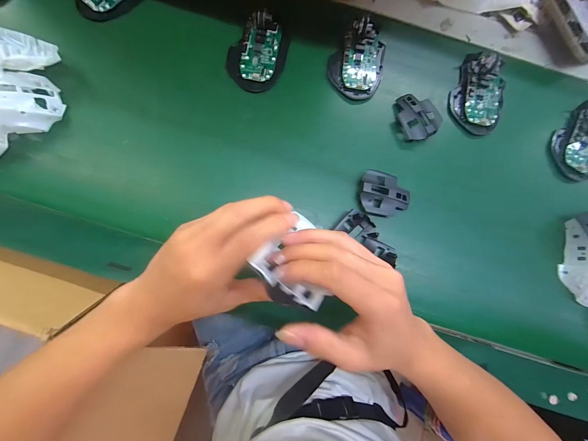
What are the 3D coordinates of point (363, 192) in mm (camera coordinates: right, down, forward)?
(84, -34, 313)

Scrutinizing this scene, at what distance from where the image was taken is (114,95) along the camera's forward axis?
13.34 inches

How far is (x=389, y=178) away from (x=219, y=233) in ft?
0.76

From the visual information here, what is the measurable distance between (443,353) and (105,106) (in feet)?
1.55

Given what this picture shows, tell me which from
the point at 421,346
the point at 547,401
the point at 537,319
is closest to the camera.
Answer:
the point at 421,346

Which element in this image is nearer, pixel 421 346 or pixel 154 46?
pixel 421 346

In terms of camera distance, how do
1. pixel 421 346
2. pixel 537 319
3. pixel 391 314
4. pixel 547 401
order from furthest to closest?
1. pixel 537 319
2. pixel 547 401
3. pixel 421 346
4. pixel 391 314

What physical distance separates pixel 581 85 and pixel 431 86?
0.732 ft

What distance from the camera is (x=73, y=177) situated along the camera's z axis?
313 mm

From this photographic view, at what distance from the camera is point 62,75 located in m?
0.33

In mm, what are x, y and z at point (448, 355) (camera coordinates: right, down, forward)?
(145, 127, 243)

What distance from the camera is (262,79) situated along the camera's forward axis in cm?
33.7

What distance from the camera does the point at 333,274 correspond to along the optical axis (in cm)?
17.0

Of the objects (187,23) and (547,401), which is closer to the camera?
(547,401)

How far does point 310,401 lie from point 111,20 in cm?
59.3

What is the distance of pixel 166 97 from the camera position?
353 mm

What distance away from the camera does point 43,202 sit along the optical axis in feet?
0.99

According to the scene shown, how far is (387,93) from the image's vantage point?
35.9 centimetres

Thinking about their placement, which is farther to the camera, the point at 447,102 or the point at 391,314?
the point at 447,102

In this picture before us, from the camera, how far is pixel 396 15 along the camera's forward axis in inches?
14.79

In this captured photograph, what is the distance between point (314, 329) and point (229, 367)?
34.3 centimetres

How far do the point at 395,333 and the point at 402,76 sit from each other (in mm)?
347

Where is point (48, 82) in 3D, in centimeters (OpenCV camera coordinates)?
(-30.1, -16.9, 31.8)
